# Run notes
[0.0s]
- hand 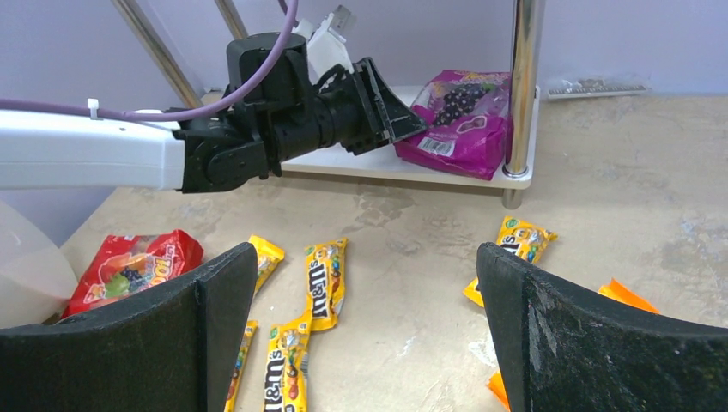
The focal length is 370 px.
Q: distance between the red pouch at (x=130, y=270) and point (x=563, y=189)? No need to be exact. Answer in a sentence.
From the red pouch at (x=130, y=270) to point (x=563, y=189) it is 0.60 metres.
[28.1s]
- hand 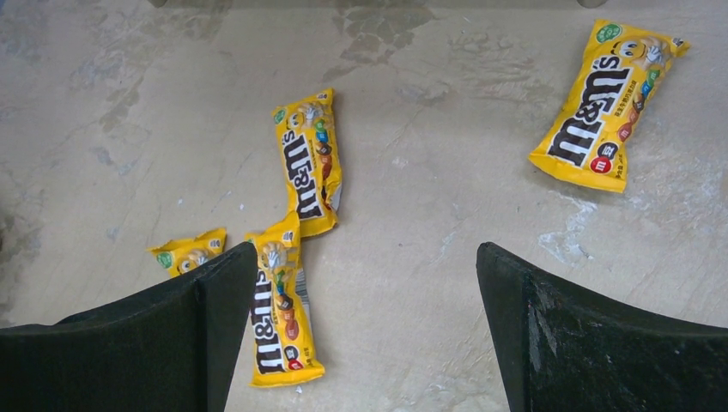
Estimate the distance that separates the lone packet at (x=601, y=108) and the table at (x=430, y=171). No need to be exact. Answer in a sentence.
The distance separating the lone packet at (x=601, y=108) and the table at (x=430, y=171) is roughly 0.13 metres.
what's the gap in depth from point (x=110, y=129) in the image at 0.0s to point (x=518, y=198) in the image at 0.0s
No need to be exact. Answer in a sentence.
Along the optical axis, point (x=518, y=198) in the image at 0.0s is offset behind point (x=110, y=129) in the image at 0.0s by 0.22 metres.
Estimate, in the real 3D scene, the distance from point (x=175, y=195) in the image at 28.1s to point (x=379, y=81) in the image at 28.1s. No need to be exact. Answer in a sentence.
Point (x=175, y=195) in the image at 28.1s and point (x=379, y=81) in the image at 28.1s sit about 0.23 metres from each other.
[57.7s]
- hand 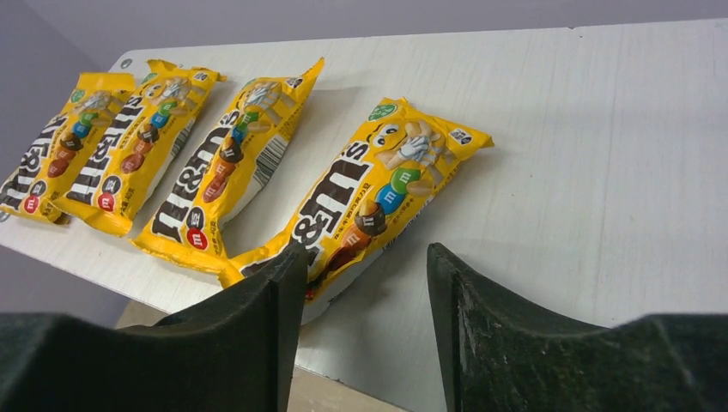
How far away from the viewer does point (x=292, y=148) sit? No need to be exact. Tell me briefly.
The camera's distance to point (x=292, y=148) comes out to 0.21 metres.
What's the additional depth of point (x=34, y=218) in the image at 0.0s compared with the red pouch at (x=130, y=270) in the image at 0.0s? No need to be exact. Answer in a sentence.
Relative to the red pouch at (x=130, y=270) in the image at 0.0s, point (x=34, y=218) in the image at 0.0s is further back by 0.16 metres.
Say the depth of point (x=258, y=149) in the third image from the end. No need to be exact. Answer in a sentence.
Relative to the camera, point (x=258, y=149) in the third image from the end sits at a depth of 0.33 metres.
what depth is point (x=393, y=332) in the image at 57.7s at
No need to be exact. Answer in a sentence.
The camera sees point (x=393, y=332) in the image at 57.7s at a depth of 0.15 metres.
